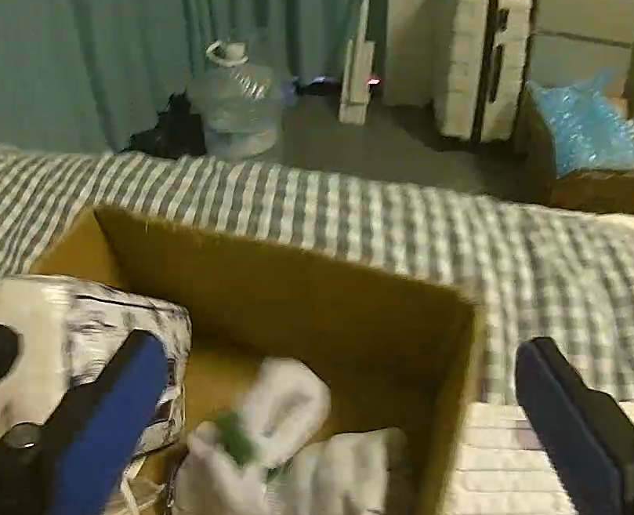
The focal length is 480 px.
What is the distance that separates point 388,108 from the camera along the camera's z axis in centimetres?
203.3

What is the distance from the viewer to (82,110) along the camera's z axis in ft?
4.716

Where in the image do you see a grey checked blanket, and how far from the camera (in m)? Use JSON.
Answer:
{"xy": [617, 273], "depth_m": 0.357}

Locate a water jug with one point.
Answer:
(233,110)

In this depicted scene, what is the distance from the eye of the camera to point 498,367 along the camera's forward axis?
1.017 ft

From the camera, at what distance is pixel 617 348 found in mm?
305

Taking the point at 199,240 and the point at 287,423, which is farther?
the point at 199,240

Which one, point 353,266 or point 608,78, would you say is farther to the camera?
point 608,78

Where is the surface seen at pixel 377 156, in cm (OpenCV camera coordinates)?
(22.4, -37.4, 176.4)

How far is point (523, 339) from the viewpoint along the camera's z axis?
0.321m

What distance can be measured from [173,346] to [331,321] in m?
0.087

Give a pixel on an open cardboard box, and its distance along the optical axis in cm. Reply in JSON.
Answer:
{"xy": [311, 273], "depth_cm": 24.2}

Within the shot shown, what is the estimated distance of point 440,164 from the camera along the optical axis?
1715 millimetres

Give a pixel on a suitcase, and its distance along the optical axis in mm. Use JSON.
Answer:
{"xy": [480, 69], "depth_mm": 1505}

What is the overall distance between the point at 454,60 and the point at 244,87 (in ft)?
2.344

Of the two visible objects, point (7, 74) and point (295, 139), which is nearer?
point (7, 74)

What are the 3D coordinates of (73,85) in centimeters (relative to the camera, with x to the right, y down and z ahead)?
(-80.1, -53.6, 135.8)

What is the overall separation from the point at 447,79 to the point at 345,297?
5.063 ft

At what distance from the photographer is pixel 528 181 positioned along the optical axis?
1536mm

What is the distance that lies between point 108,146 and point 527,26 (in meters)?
1.535

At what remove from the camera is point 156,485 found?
253mm

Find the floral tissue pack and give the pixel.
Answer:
[124,328]
